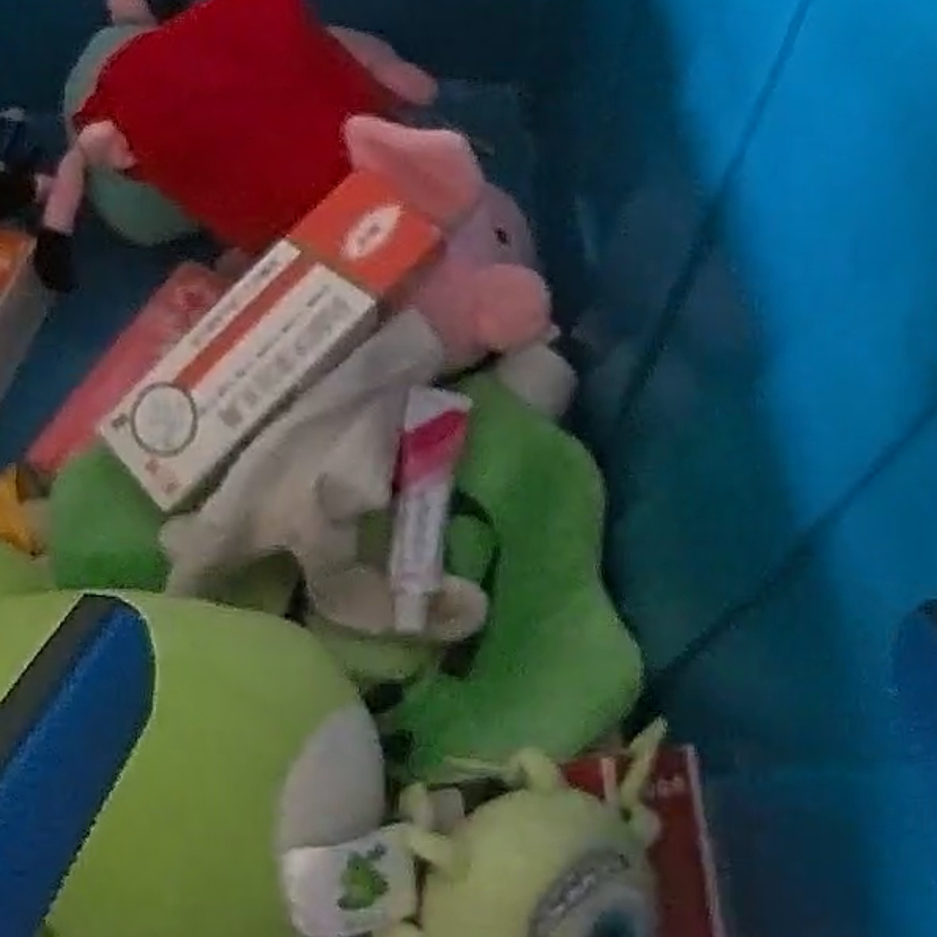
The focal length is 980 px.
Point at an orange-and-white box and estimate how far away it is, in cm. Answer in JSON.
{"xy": [277, 344], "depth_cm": 31.9}
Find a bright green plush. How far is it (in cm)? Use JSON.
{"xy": [208, 805], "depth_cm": 18.8}
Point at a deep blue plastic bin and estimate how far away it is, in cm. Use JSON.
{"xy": [860, 202], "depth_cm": 20.1}
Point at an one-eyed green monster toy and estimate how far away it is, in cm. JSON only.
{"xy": [561, 895], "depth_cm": 19.9}
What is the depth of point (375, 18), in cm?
47.5
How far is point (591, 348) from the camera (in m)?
0.397
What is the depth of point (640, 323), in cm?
34.4
